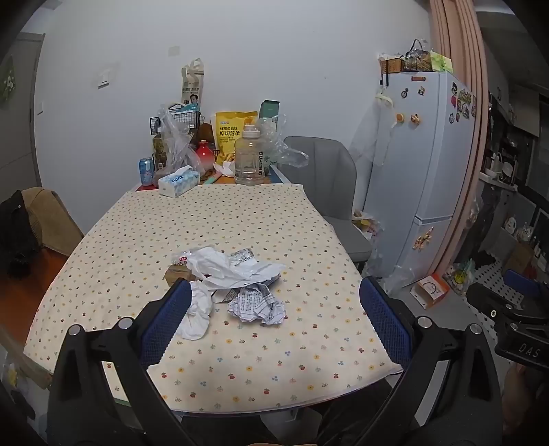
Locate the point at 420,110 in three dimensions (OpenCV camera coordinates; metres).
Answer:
(0.809, -0.608, 0.840)

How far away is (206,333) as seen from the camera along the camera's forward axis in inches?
10.14

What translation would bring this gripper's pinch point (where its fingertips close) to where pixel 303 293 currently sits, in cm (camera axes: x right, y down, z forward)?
(4.9, 9.0, 21.2)

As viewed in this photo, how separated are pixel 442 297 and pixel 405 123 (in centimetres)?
122.4

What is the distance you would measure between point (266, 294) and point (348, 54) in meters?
1.44

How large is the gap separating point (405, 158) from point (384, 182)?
253mm

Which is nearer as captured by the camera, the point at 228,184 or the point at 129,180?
the point at 228,184

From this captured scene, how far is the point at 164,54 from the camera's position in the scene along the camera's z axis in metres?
0.80

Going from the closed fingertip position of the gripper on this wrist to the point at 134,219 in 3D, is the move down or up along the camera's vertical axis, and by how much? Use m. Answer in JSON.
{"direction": "up", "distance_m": 0.038}

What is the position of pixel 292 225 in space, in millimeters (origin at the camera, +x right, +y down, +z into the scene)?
(48, 13, 546)

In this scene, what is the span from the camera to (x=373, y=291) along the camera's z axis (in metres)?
0.09

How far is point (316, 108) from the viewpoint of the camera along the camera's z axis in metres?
1.13

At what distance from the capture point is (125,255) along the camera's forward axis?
14.85 inches

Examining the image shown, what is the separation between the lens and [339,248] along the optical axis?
46.5cm

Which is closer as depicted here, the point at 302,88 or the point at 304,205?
the point at 304,205

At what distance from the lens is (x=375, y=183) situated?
4.419 ft

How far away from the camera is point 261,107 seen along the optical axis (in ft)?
3.42

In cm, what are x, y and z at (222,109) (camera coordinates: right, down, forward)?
(-28.9, -61.7, 103.9)

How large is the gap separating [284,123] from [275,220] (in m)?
0.81

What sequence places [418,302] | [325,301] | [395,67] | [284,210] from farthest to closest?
[418,302]
[395,67]
[284,210]
[325,301]

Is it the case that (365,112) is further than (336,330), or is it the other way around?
(365,112)

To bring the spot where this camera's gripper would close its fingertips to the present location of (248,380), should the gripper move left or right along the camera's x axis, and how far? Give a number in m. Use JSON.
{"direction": "left", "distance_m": 0.031}

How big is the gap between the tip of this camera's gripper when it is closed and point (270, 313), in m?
0.17

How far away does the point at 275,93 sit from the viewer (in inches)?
41.43

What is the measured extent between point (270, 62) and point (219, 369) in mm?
1312

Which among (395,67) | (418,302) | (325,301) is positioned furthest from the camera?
(418,302)

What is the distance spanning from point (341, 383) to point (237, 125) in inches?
38.82
